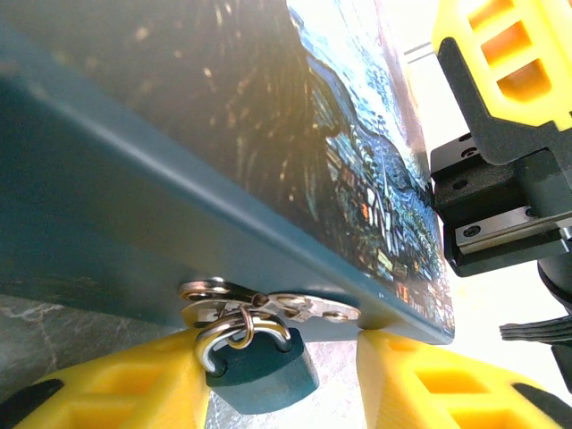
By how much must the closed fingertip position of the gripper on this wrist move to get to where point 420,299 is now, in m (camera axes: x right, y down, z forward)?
(0.037, -0.012, 0.002)

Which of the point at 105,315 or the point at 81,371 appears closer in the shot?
the point at 81,371

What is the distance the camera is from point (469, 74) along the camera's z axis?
10.0 centimetres

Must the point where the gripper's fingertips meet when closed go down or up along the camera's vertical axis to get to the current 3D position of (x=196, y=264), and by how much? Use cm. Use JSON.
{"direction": "up", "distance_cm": 2.6}

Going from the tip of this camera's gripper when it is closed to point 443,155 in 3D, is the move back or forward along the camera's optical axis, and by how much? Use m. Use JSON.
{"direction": "forward", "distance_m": 0.065}

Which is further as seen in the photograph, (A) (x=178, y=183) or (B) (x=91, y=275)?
(B) (x=91, y=275)

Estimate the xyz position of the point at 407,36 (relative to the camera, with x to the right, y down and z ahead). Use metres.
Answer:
(0.249, -0.354, 0.688)

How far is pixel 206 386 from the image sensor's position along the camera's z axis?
8.7cm

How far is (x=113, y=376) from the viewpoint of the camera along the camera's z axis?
70mm

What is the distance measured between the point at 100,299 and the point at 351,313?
58mm

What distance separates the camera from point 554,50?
0.298ft

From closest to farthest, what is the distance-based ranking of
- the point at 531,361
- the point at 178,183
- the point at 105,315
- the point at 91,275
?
1. the point at 178,183
2. the point at 91,275
3. the point at 105,315
4. the point at 531,361

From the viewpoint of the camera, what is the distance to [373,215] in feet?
0.274

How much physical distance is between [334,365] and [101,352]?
0.455ft

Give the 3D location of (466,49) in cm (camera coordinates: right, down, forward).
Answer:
(5.3, -4.7, 9.9)

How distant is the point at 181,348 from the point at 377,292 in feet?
0.147

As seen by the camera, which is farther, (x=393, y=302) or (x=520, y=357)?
(x=520, y=357)

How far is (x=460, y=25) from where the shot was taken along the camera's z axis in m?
0.098

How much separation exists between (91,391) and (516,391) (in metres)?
0.075

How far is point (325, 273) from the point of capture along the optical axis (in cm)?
6.2

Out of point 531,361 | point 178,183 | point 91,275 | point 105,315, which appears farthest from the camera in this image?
point 531,361

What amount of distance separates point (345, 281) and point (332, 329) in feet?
0.118

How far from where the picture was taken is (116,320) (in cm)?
9.7

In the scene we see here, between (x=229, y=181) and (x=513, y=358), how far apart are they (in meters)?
0.632

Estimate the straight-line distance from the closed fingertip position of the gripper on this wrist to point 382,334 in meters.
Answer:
0.025

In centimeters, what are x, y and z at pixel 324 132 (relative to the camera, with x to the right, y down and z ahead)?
(0.9, -1.7, 7.1)

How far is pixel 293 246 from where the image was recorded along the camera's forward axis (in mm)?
53
